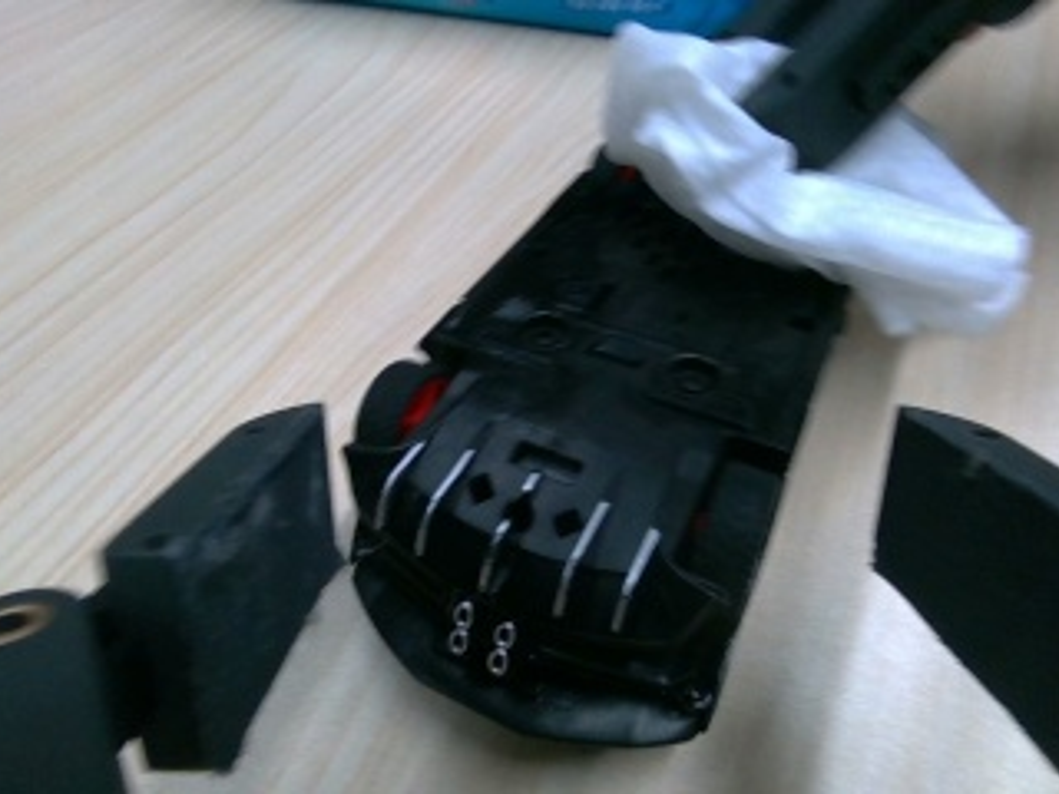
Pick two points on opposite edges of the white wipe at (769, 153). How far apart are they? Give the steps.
True span ≈ 8.2 cm
Edge pixels: (613, 69), (1023, 291)
Span in the image = sqrt((1023 - 613)^2 + (291 - 69)^2) = 466 px
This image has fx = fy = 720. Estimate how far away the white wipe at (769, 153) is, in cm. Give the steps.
Distance = focal length * true span / span in the image = 720 * 8.2 / 466 = 12.7 cm
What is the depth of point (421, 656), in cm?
10.8
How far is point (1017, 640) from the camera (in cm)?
7.3
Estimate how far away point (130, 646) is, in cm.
6.2
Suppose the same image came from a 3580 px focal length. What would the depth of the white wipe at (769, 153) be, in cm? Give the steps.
Distance = focal length * true span / span in the image = 3580 * 8.2 / 466 = 63.0 cm
